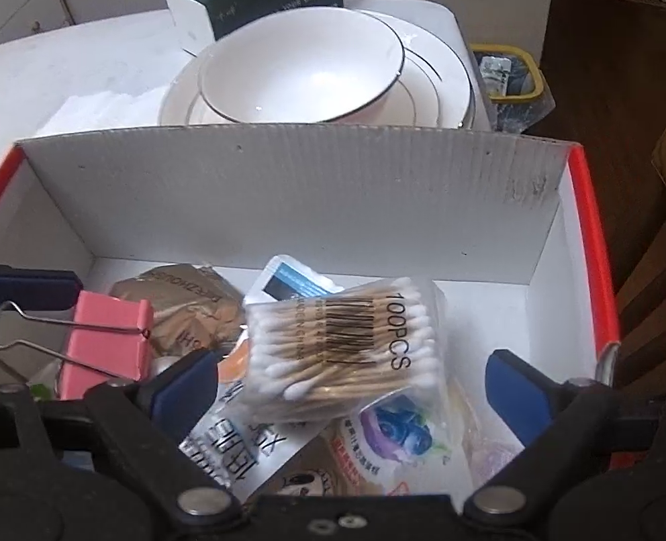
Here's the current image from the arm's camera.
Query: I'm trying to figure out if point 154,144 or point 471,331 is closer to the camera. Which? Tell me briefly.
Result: It looks like point 154,144 is nearer.
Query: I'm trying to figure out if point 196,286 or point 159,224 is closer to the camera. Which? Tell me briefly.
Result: It looks like point 196,286 is nearer.
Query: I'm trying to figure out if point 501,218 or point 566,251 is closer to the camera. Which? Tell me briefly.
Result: It looks like point 566,251 is nearer.
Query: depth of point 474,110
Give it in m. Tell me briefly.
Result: Point 474,110 sits about 0.284m away.
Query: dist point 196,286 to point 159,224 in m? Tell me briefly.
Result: Around 0.061m.
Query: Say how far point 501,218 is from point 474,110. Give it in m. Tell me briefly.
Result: ~0.099m
